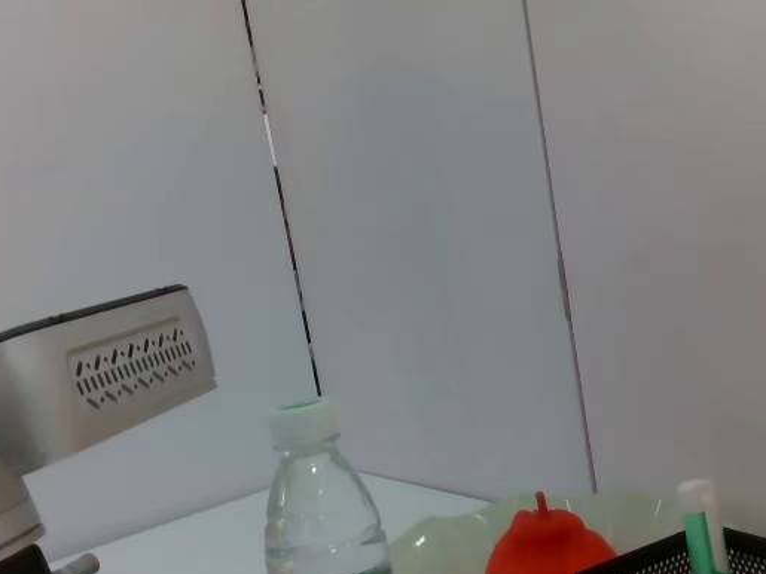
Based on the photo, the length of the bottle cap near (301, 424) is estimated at 3.0 cm.
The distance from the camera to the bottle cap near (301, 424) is 41.8 cm.
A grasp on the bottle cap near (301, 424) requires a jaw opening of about 2.0 cm.
